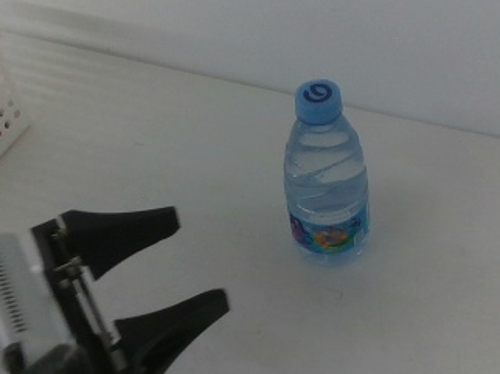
Which object would measure longer with a ruler, the blue cap at x=319, y=93 or the bottle?
A. the blue cap B. the bottle
B. the bottle
In image coordinates, must the bottle move up or down to reach the blue cap at x=319, y=93?
A. down B. up
B. up
